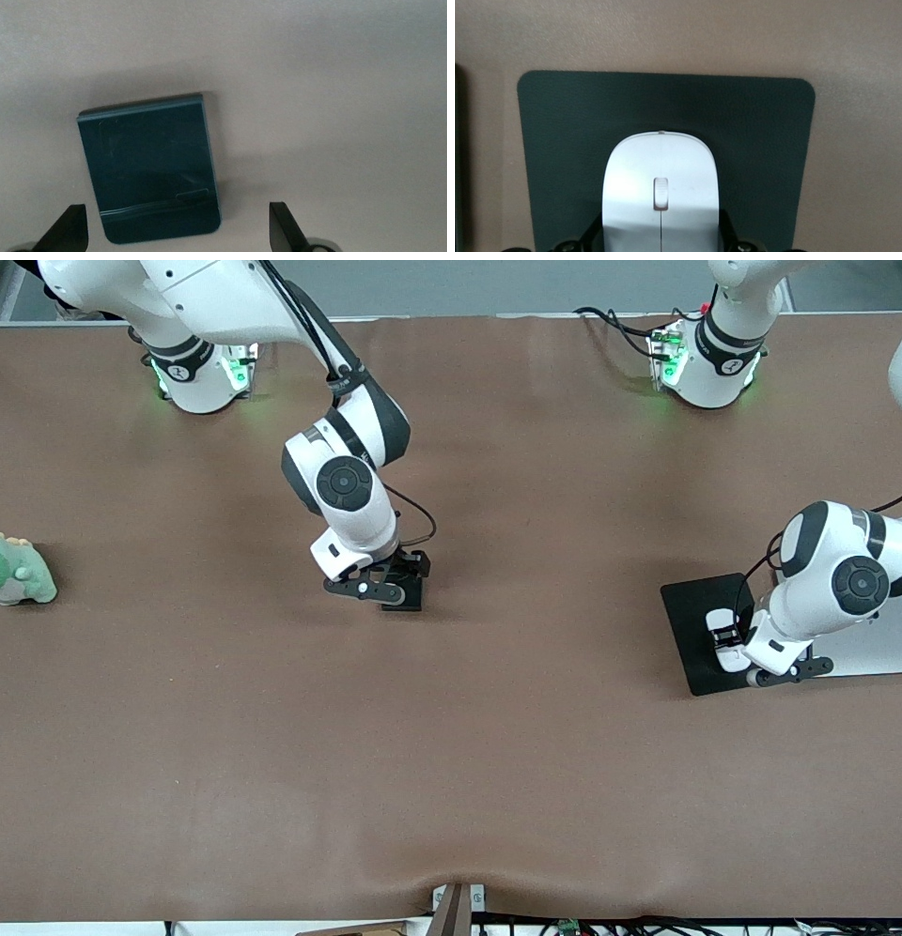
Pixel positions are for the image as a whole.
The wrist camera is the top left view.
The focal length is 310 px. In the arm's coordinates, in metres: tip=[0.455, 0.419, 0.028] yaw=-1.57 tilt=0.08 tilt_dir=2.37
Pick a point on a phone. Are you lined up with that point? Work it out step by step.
Phone: pixel (153, 168)
Where the gripper would land: (180, 200)
Gap right in the picture ~ -0.014 m
Gap up in the picture ~ 0.020 m
Picture right, in the arm's axes = (cos(yaw), sin(yaw)) = (cos(-1.57), sin(-1.57)) = (0.001, -1.000)
Picture up, in the arm's axes = (-sin(yaw), cos(yaw)) = (1.000, 0.001)
Move = gap right * picture right + gap up * picture up = -0.014 * (0.001, -1.000) + 0.020 * (1.000, 0.001) = (0.020, 0.014) m
New position = tip + move = (0.455, 0.419) + (0.020, 0.014) = (0.475, 0.433) m
Distance to move = sqrt(0.020**2 + 0.014**2) = 0.024 m
Lined up (within 0.02 m)? 0.024 >= 0.02, so no
